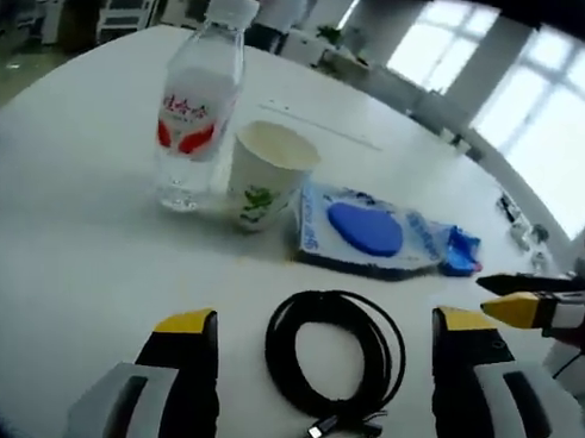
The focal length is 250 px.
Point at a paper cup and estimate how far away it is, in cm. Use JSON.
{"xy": [266, 174], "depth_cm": 17.6}
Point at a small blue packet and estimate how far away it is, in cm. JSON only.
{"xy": [460, 249], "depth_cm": 37.5}
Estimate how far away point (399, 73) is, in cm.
359.1
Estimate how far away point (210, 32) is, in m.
0.117
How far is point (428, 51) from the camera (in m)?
3.081
